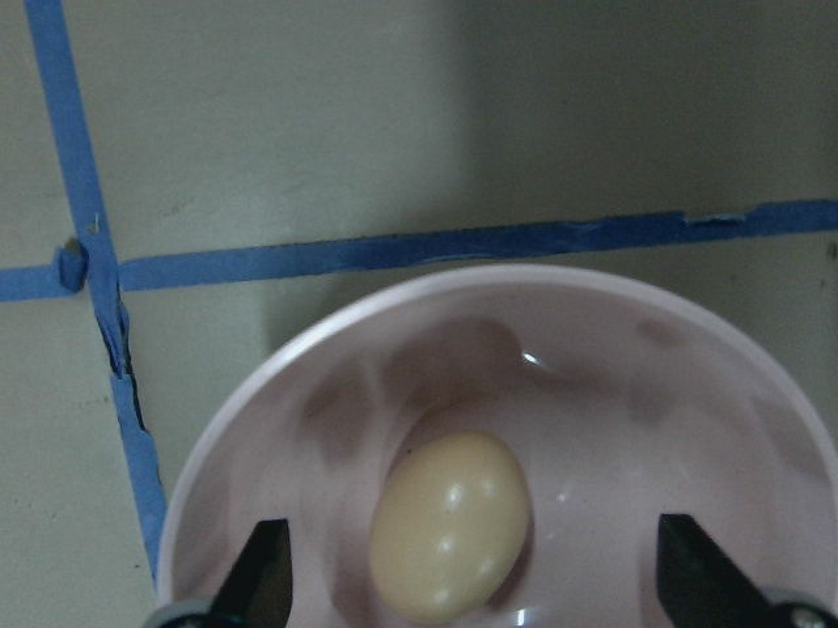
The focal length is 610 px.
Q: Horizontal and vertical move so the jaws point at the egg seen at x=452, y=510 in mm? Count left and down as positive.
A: (+4, -6)
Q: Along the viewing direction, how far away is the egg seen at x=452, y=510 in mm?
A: 161
